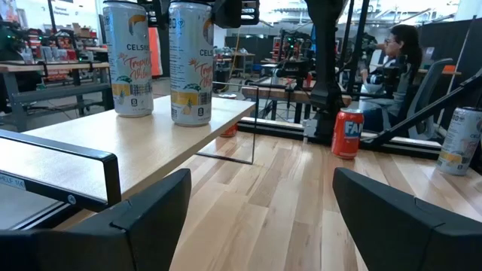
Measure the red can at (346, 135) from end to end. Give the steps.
Real size ≈ 12.8 cm
Opposite edges: (342, 158), (351, 109)
Size in the image = √((351 - 342)² + (158 - 109)²) = 50 px
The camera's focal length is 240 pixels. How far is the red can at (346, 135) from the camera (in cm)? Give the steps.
Depth = focal length · real size / size in the image = 240 · 12.8 / 50 = 61.4 cm
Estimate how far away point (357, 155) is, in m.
0.66
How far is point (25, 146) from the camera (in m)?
0.24
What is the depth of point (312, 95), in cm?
70.1
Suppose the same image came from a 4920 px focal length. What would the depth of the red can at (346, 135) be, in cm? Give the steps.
Depth = focal length · real size / size in the image = 4920 · 12.8 / 50 = 1259.5 cm
